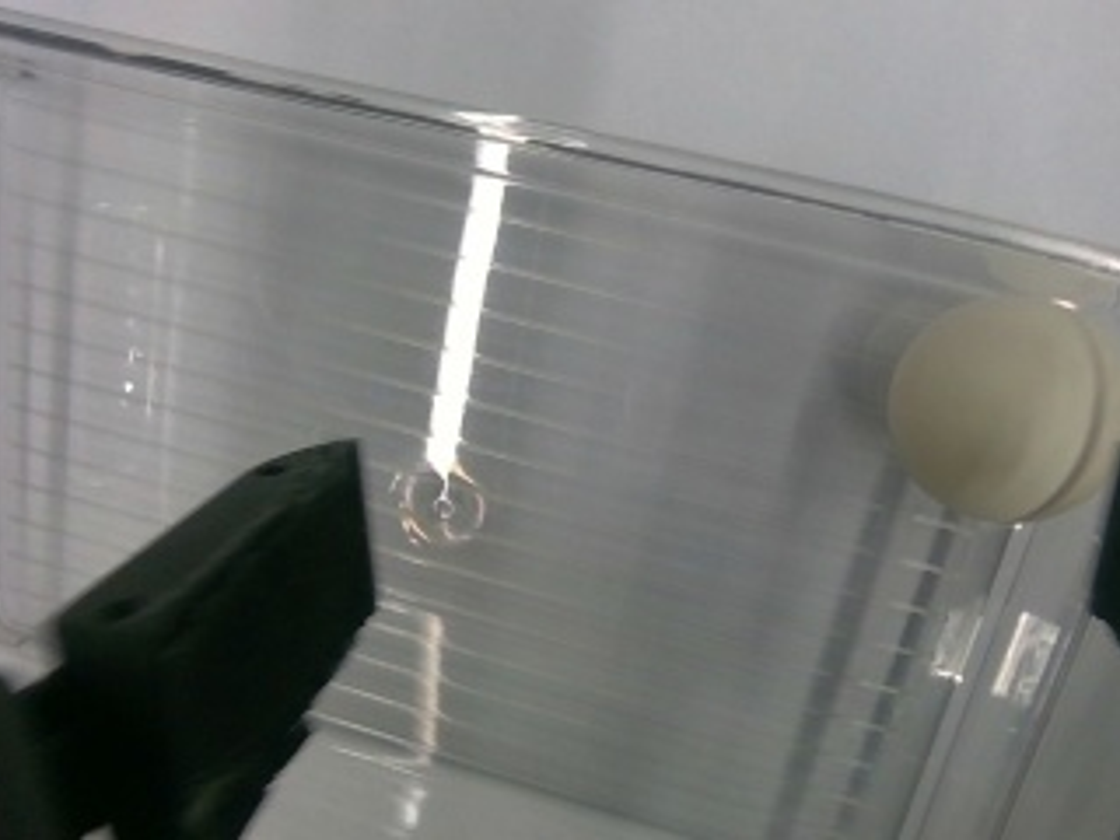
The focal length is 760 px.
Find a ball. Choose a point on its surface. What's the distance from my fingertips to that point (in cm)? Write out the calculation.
Where the fingertips would meet: pixel (729, 470), depth ≈ 11.4 cm
Ball: pixel (999, 407), depth ≈ 12.2 cm
Forward = object depth − fingertip depth = 12.2 − 11.4 = 0.8 cm
Right of the fingertips ≈ 4.4 cm
Down from the fingertips ≈ -1.0 cm
Distance = √(forward² + right² + down²) = √(0.8² + 4.4² + (-1.0)²) = 4.6 cm
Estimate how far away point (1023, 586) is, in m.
0.174
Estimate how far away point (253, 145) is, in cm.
17.0
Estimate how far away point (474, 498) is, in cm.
18.4
